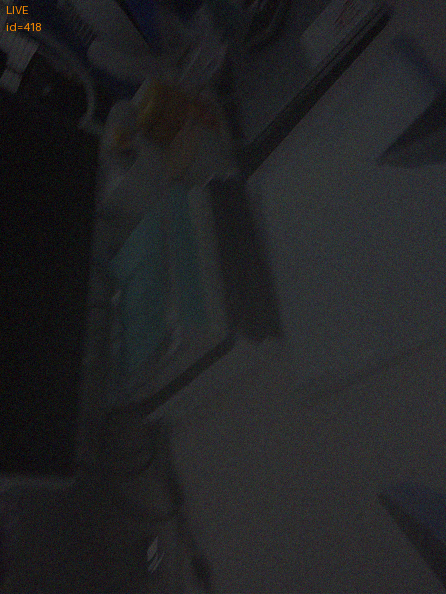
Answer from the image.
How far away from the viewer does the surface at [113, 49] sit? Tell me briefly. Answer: Maybe 78.2 centimetres.
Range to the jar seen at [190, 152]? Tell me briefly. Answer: Depth: 62.9 centimetres.
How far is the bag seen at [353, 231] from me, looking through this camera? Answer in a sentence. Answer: The depth is 42.7 centimetres.
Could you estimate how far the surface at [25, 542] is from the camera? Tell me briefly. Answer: Maybe 42.8 centimetres.
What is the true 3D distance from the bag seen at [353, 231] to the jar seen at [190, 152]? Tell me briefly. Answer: Looks like 30.8 centimetres.
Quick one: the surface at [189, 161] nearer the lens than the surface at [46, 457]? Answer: no
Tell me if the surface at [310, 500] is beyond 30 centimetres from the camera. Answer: yes
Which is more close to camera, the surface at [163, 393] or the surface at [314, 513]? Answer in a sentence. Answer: That would be the surface at [314, 513].
